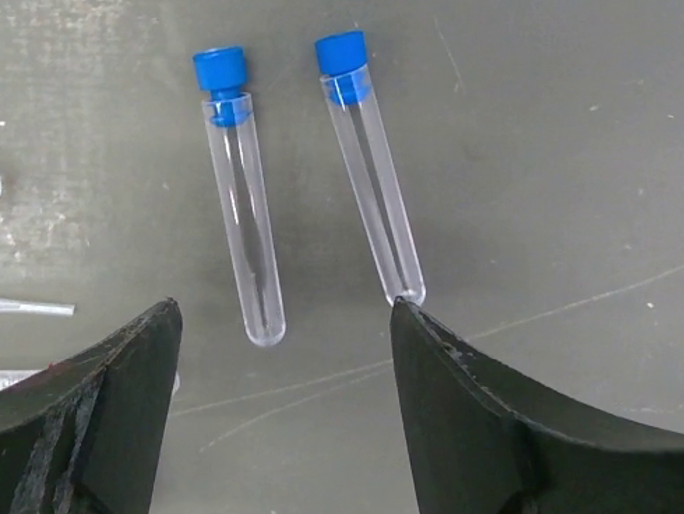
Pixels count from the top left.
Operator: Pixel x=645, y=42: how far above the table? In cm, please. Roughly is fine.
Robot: roughly 0cm
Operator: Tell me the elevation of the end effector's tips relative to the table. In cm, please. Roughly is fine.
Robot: roughly 2cm
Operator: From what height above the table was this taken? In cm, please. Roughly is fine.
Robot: roughly 15cm
